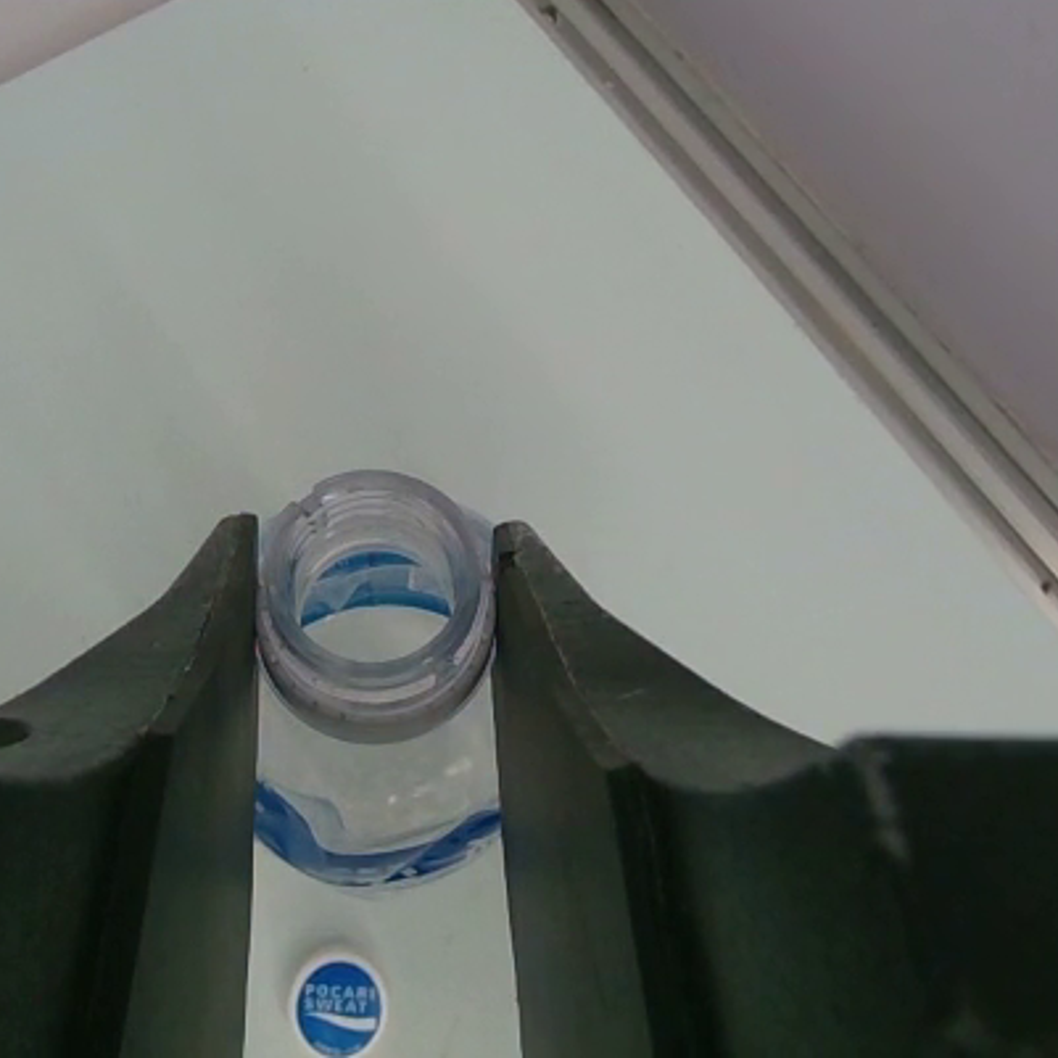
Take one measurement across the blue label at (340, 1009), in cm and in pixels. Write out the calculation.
True size ≈ 2.4 cm
Opposite edges: (296, 1009), (381, 1009)
Size in the image = 381 - 296 = 85 px
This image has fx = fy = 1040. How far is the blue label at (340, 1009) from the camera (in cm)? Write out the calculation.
Depth = focal length · true size / size in the image = 1040 · 2.4 / 85 = 29.4 cm
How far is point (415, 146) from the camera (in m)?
0.406
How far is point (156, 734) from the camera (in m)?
0.077
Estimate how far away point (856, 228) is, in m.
0.429
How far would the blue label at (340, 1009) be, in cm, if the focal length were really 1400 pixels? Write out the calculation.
Depth = focal length · true size / size in the image = 1400 · 2.4 / 85 = 39.5 cm
